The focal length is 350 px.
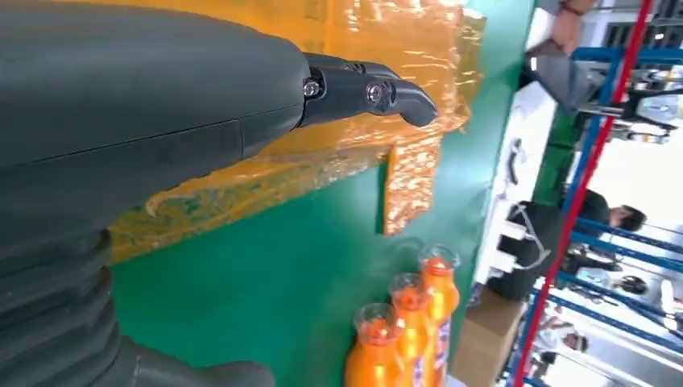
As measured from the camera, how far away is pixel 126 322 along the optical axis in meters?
0.213

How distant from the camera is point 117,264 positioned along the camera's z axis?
0.200 meters

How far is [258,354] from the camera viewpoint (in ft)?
1.060

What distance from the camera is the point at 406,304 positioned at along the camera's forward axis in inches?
18.99
